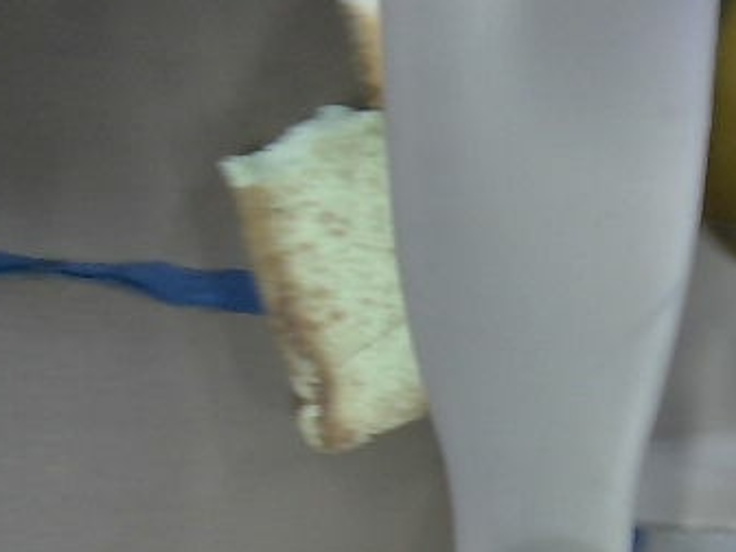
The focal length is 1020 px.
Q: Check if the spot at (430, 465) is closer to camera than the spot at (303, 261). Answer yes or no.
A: no
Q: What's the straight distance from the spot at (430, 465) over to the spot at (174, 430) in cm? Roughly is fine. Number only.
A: 6
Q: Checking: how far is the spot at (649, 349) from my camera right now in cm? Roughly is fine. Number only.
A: 14
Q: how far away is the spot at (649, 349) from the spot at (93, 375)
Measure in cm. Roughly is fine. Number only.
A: 14
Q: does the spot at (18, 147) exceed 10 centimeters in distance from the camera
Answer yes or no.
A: yes
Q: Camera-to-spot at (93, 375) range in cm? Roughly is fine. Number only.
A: 23
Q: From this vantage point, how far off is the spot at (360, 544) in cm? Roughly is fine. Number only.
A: 25
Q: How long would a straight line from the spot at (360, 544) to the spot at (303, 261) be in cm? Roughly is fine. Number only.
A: 8
